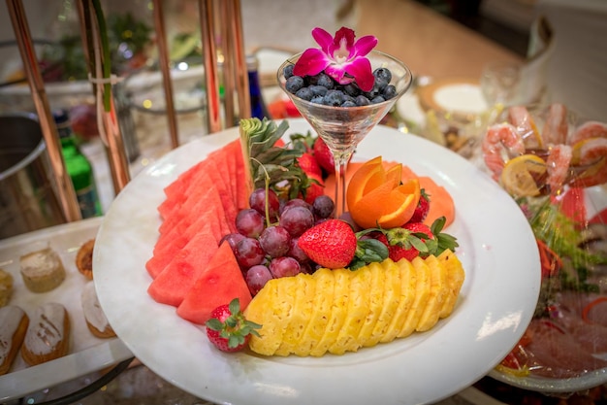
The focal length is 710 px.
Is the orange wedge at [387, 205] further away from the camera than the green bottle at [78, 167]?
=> no
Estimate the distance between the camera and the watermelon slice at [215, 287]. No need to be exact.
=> 695 mm
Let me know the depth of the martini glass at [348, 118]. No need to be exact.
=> 688 mm
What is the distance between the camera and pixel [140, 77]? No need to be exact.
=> 1349 mm
